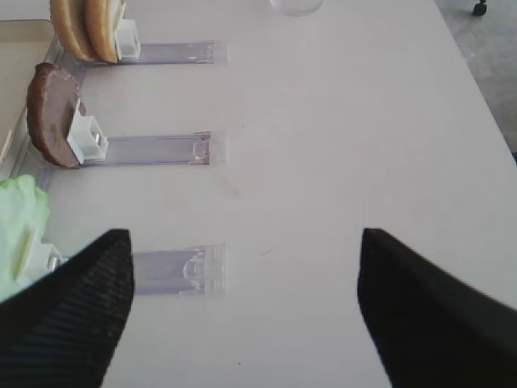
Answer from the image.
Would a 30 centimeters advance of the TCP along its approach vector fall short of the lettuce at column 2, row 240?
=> No.
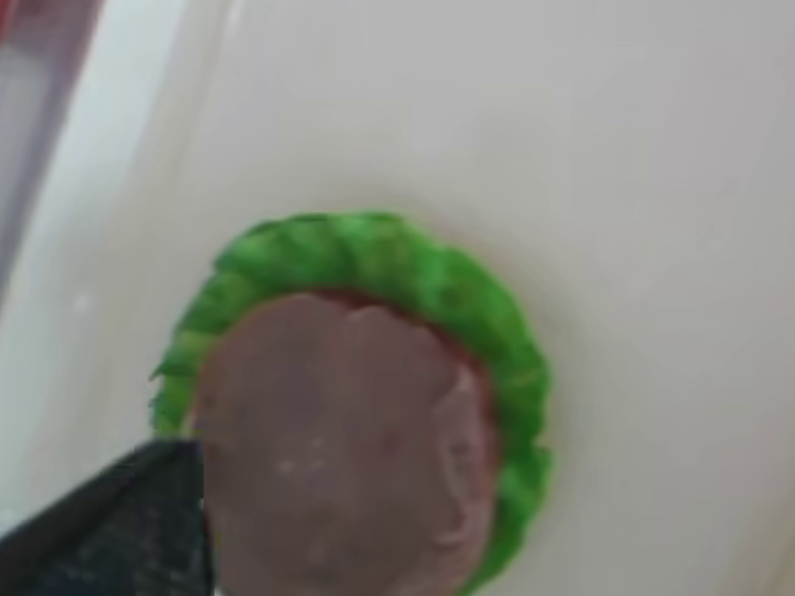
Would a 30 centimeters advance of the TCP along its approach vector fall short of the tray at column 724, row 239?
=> No.
